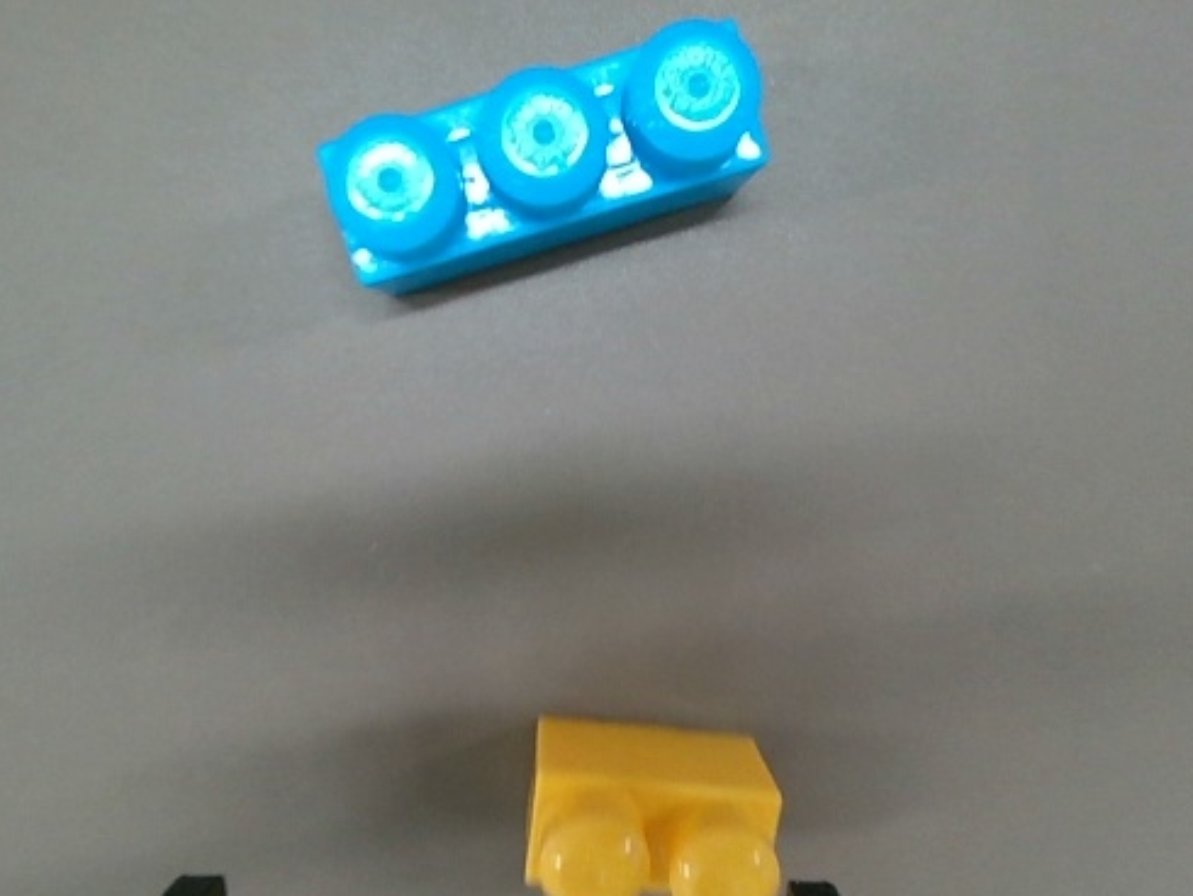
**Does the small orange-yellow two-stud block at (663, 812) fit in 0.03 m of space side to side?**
nope

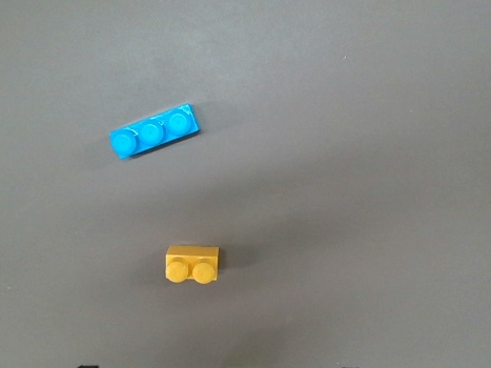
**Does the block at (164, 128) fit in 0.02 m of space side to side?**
nope

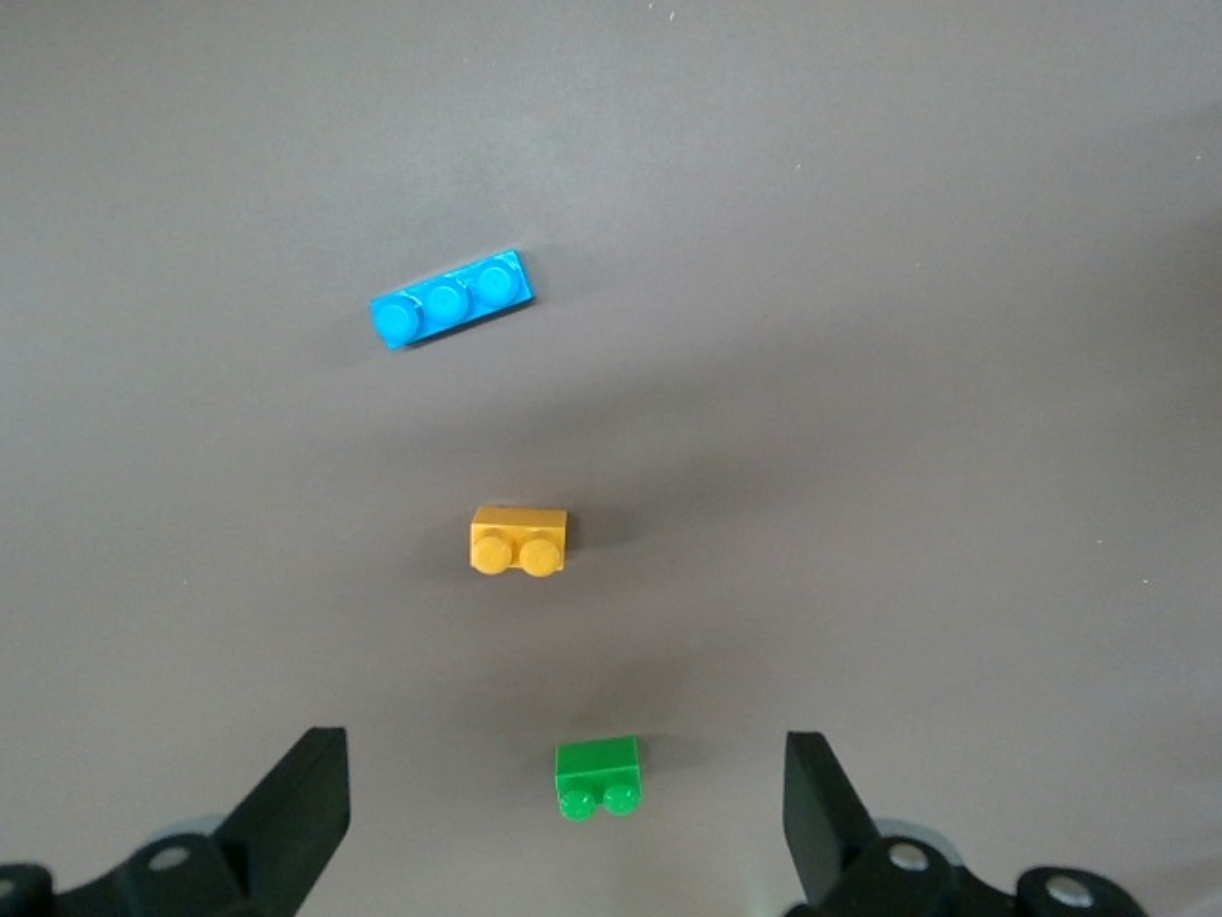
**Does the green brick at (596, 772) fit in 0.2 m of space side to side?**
yep

